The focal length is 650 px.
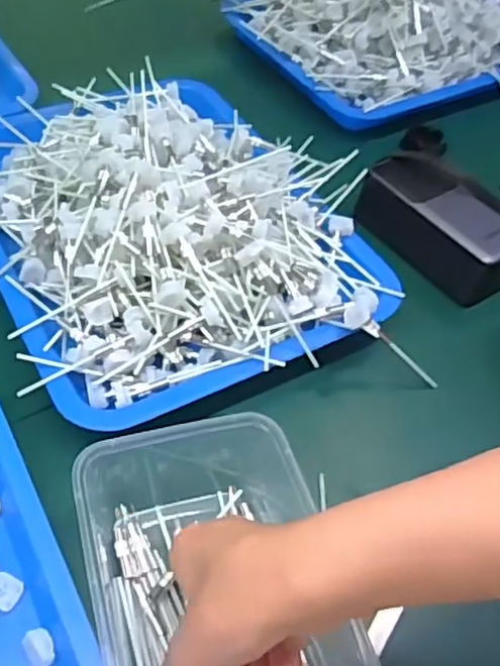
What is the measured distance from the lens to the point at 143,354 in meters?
0.408

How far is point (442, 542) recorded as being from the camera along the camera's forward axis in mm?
214

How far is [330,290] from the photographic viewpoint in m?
0.450

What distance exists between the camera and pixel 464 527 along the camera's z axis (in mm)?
213

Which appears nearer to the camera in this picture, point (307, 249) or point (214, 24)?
point (307, 249)

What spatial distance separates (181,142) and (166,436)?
240 mm

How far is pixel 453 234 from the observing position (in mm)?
501

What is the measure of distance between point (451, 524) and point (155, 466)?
0.721 ft

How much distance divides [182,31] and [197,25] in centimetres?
2.1

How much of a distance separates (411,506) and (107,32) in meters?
0.707

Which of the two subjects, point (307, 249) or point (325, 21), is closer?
point (307, 249)

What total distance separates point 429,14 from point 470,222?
0.970 feet

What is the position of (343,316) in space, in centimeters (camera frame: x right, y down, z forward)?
(6.1, -1.1, 43.8)

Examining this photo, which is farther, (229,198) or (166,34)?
(166,34)

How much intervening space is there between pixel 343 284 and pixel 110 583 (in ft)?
0.835

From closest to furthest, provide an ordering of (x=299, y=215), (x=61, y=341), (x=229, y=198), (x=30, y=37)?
(x=61, y=341)
(x=229, y=198)
(x=299, y=215)
(x=30, y=37)

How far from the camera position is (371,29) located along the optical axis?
65.2 centimetres

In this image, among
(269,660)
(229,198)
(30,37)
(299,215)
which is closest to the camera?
(269,660)

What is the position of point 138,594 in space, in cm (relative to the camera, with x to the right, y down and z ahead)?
(-5.9, 13.9, 33.7)

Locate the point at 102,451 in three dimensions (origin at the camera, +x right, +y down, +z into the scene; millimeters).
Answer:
(-77, 62, 331)

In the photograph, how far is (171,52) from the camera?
746 millimetres

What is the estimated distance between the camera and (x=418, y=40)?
2.228 feet

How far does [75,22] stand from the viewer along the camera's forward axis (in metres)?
0.754
